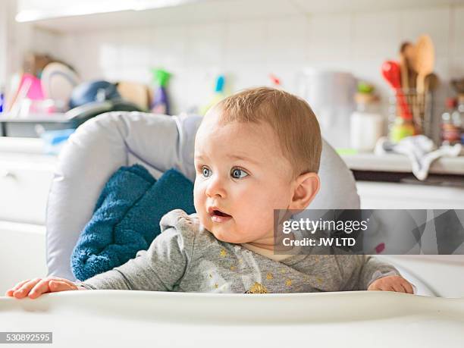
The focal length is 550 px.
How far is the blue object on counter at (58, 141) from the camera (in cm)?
180.5
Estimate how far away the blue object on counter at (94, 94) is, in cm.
237.3
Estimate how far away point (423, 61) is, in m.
1.93
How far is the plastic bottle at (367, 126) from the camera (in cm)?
200.8
